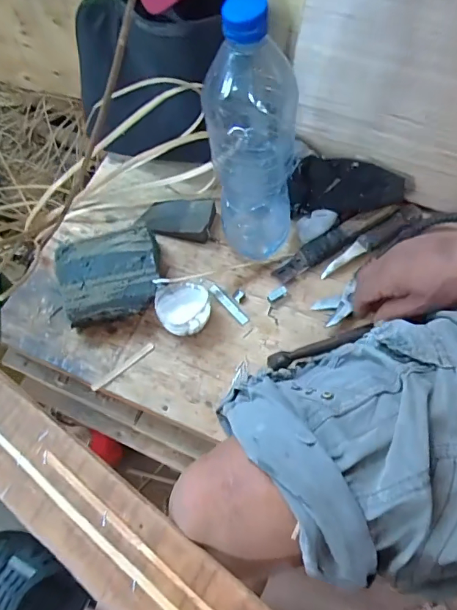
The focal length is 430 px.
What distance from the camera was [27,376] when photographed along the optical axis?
1.881ft

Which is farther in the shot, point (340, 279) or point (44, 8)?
point (44, 8)

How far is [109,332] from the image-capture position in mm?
504

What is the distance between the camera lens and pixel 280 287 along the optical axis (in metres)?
0.50

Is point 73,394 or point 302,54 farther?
point 73,394

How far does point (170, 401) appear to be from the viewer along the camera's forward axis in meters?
0.47

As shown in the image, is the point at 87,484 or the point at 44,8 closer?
the point at 87,484

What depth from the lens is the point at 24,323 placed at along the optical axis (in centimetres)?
51.5

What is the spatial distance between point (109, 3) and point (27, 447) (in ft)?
1.59

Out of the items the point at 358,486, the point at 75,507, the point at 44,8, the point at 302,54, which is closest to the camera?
the point at 358,486

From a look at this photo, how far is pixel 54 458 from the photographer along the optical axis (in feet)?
1.25

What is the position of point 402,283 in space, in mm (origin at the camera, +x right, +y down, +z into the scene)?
(153, -19, 383)

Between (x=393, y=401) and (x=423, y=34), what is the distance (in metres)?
0.36

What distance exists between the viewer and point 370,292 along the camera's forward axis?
1.316 feet

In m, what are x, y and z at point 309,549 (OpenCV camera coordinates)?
(0.057, 0.171, 0.303)

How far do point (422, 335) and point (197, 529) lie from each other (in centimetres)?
23.4

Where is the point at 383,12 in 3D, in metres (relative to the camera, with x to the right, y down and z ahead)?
(0.156, -0.293, 0.435)

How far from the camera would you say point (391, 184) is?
50.9cm

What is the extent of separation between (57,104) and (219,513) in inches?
40.48

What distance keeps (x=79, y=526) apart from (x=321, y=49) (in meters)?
0.53

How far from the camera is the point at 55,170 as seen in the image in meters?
1.11

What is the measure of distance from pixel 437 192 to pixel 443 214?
2.7 centimetres

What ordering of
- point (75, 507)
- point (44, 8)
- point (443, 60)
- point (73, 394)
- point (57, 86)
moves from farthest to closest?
point (57, 86) → point (44, 8) → point (73, 394) → point (443, 60) → point (75, 507)
